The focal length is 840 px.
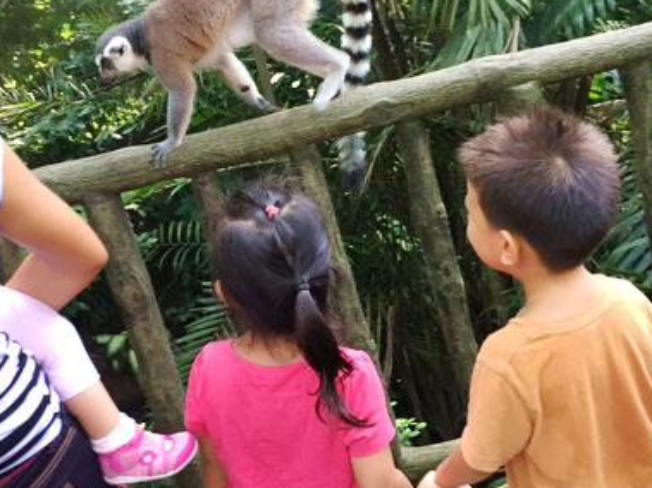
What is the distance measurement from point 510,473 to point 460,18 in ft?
6.34

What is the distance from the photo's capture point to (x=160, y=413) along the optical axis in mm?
1816

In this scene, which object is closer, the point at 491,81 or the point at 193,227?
the point at 491,81

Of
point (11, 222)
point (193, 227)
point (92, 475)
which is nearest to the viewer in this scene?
point (11, 222)

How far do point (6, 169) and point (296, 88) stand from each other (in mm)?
2589

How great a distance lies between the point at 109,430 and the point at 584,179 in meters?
0.81

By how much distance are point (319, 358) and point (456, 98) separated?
69 cm

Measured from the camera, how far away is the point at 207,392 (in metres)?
1.33

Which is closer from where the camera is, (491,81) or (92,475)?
(92,475)

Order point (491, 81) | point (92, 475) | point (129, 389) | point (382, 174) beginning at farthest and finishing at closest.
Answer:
point (129, 389) > point (382, 174) > point (491, 81) > point (92, 475)

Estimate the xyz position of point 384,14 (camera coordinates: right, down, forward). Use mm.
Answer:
(218, -858, 3091)

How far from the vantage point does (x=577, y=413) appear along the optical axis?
119 centimetres

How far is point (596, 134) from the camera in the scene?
124cm

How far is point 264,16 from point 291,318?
1.58m

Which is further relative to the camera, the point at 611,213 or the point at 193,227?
the point at 193,227

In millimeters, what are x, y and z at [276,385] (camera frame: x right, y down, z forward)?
(-76, 213, 1274)

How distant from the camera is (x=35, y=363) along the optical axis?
126cm

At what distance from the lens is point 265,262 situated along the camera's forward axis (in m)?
1.19

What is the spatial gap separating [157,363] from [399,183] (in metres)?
1.66

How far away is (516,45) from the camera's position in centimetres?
268

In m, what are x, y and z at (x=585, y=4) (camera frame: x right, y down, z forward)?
(0.90, -0.83, 2.88)

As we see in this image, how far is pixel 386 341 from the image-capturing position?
11.0ft

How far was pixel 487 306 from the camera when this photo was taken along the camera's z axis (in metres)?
3.10
